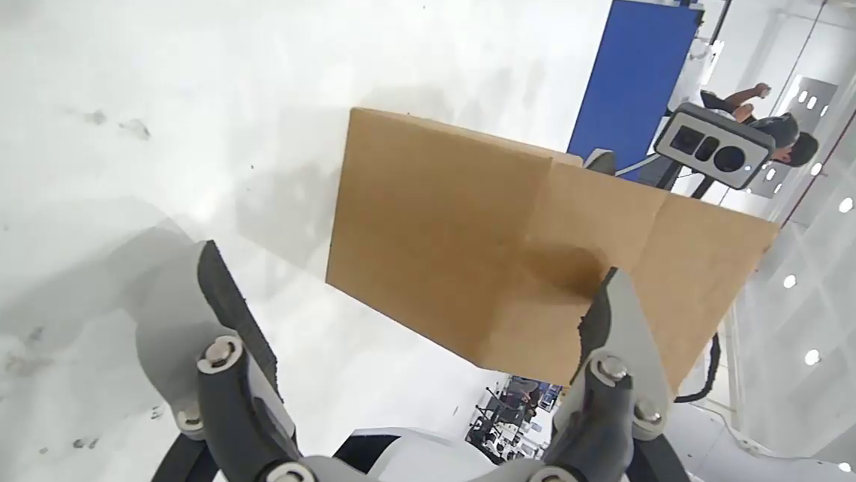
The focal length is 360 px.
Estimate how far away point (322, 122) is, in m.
0.131
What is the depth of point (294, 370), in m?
0.175
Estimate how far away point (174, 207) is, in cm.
9.7
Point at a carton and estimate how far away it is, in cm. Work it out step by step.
Pixel: (433, 227)
Edge pixels: (335, 214), (727, 311)
Span in the image = sqrt((727 - 335)^2 + (311 - 214)^2) = 404 px
Real span: about 15.7 cm
Depth = focal length * real span / span in the image = 360 * 15.7 / 404 = 14.0 cm
